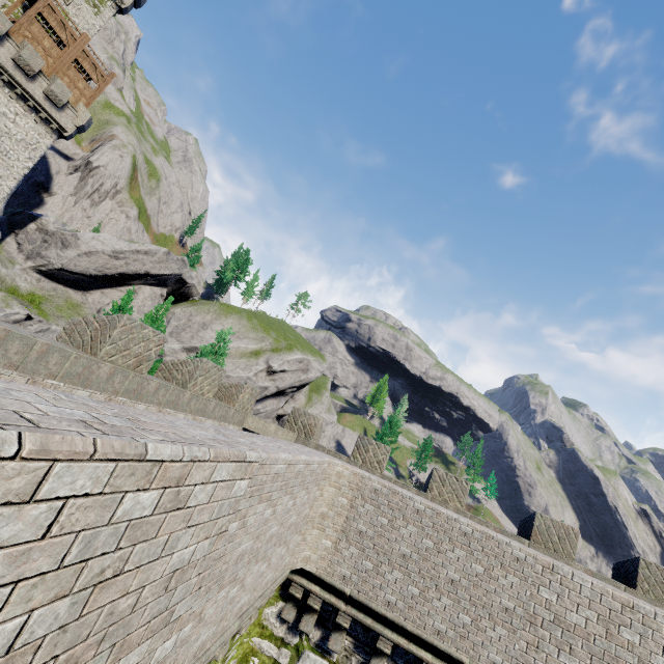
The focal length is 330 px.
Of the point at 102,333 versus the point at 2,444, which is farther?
the point at 102,333

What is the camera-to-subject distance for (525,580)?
7.32m

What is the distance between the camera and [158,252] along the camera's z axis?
41656 mm

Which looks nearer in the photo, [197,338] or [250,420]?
[250,420]

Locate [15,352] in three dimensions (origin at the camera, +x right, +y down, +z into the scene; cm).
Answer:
(-452, 29, 474)

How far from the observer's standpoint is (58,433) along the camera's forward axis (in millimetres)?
1539

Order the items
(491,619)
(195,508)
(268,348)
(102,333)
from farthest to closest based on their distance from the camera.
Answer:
(268,348) → (491,619) → (102,333) → (195,508)

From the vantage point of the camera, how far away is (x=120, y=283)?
135 feet

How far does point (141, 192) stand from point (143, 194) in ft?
2.19

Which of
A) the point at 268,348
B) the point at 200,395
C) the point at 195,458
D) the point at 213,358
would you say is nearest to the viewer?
the point at 195,458

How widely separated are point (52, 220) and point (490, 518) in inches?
3584

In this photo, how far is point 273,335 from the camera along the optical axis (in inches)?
2073

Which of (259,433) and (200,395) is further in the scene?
(259,433)

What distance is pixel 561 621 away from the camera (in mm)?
6973

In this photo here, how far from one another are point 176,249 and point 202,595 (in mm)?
74807

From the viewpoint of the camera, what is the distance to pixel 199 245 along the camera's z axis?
6431cm

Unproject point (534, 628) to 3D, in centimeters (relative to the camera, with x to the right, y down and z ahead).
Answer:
(428, 625, 701)

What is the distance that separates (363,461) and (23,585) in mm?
12197

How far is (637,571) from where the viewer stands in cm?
1030

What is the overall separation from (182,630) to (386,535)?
585cm

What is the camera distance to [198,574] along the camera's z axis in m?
3.25

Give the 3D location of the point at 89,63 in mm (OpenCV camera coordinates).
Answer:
(-22563, -24979, 30922)

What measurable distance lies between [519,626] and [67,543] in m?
9.16
